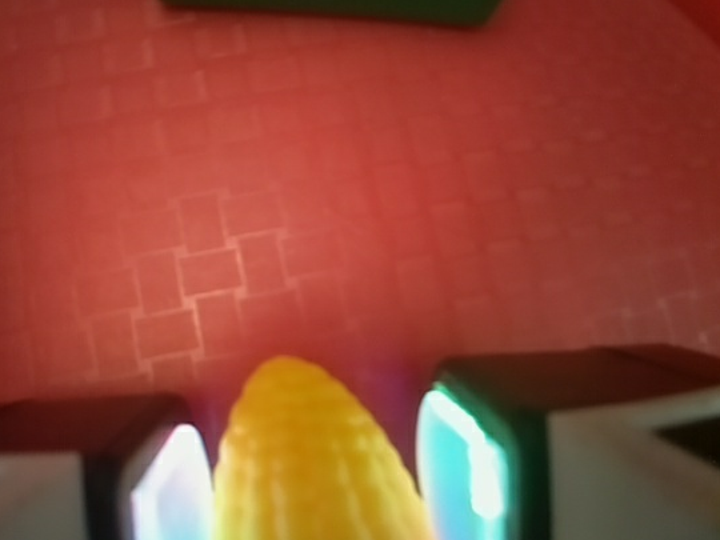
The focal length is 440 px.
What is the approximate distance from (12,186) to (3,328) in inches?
0.93

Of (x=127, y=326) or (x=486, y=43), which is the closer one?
(x=127, y=326)

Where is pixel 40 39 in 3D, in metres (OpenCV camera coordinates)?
(-0.057, -0.042, 0.069)

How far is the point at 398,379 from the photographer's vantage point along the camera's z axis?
0.074 metres

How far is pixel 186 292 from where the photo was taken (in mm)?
69

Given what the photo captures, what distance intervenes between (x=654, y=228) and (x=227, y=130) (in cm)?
8.4

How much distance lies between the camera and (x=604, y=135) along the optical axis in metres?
0.089

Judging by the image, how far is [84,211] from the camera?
67 millimetres

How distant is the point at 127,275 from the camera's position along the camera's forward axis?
0.221ft

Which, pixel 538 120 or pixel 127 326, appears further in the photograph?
pixel 538 120

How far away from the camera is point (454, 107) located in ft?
0.273

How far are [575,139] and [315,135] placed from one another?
51mm

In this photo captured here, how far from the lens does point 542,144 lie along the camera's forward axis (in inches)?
3.39

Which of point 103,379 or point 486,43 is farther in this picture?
point 486,43

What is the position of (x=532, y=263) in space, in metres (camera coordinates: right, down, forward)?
(0.031, -0.001, 0.082)

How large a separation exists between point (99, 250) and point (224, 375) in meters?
0.029

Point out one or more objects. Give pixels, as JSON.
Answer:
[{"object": "corn", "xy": [314, 475]}]

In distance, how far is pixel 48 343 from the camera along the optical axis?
6.3cm
